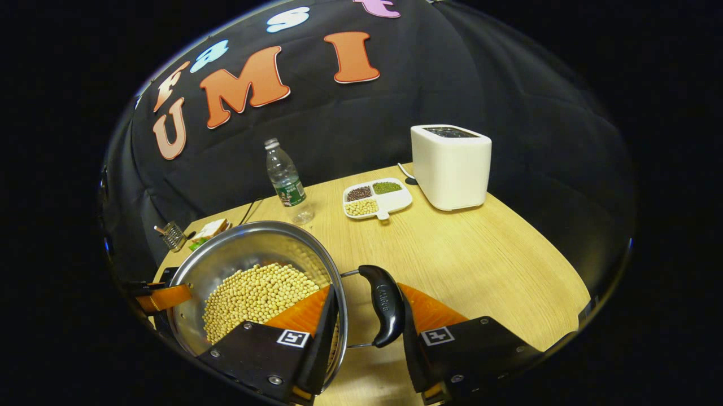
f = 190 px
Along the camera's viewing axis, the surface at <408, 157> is 65.4 centimeters out.
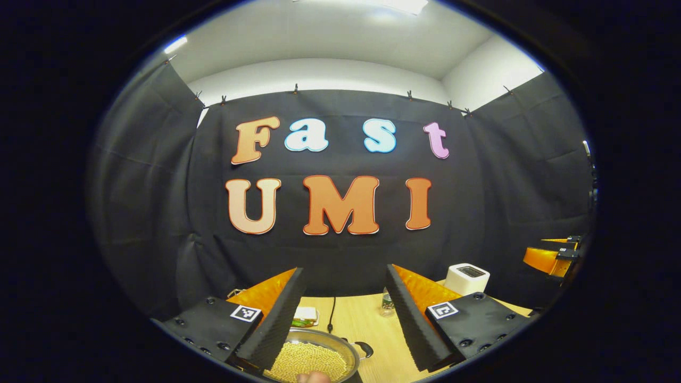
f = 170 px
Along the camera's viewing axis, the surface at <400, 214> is 77.5 centimeters out.
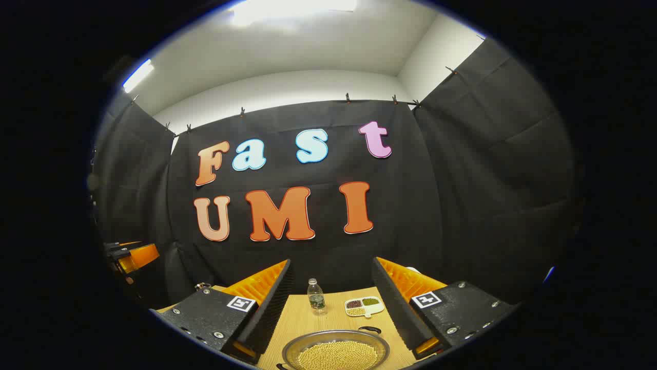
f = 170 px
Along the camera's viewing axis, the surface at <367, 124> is 101.1 centimeters out.
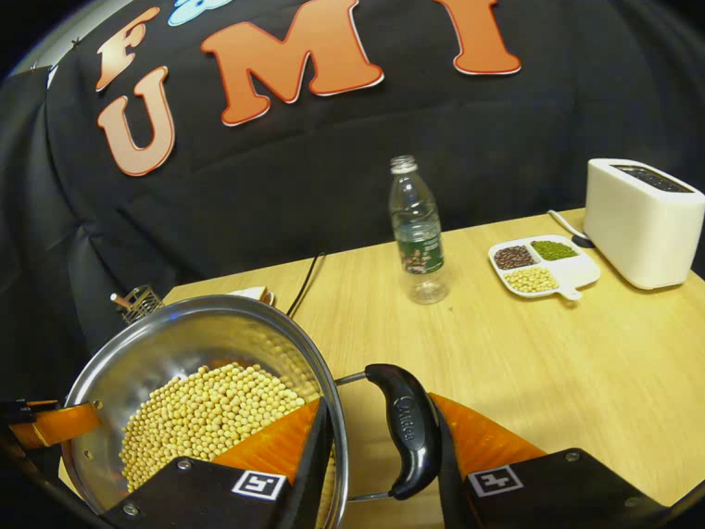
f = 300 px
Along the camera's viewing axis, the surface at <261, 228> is 66.9 centimeters out.
